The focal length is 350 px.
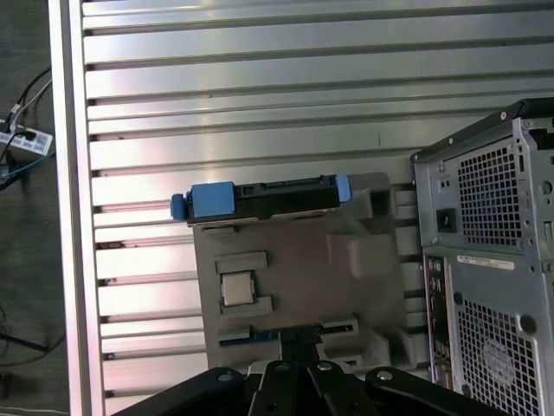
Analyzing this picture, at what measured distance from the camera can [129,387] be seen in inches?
14.52

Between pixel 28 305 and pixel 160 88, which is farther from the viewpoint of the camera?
pixel 28 305

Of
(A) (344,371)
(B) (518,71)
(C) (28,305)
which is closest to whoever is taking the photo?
(A) (344,371)

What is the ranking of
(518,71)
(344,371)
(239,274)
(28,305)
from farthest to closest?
(28,305) → (518,71) → (239,274) → (344,371)

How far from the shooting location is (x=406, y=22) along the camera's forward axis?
0.393 meters

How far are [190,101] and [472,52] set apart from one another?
1.082 feet

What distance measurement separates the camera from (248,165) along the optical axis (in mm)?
382

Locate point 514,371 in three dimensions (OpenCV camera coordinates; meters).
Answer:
(0.170, 0.113, 0.240)

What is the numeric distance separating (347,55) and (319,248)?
22.1 centimetres

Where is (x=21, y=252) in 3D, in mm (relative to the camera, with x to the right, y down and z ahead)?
(-891, 143, 1192)

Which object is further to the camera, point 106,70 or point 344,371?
point 106,70

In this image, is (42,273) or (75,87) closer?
(75,87)

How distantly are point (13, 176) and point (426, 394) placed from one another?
1.453 m

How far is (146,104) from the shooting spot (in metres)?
0.383

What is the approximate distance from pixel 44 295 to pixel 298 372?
4.498 feet

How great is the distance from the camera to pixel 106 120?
38.1 cm

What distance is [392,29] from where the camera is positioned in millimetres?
393

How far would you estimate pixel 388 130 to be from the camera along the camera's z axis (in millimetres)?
387

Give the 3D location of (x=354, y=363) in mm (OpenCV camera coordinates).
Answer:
(81, 155, 350)

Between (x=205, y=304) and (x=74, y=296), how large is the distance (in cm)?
14.4

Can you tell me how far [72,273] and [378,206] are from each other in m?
0.336

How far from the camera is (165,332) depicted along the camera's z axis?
0.372 metres

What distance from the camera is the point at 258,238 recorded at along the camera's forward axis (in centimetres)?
36.9
